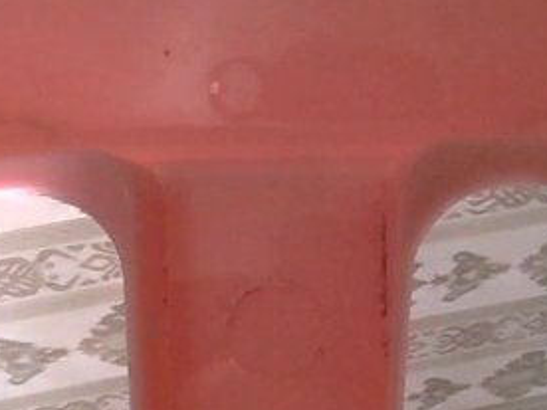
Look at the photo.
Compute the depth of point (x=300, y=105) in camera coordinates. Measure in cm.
Roughly 10.6 cm from the viewpoint.
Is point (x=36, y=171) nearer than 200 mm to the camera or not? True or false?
true
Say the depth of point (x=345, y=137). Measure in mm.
Somewhere near 104 mm.
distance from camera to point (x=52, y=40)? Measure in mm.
Point (x=52, y=40) sits about 105 mm away.
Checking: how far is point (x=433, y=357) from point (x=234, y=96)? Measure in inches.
It's about 18.0 in.
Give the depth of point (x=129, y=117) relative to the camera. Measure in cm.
Maybe 10.6 cm.
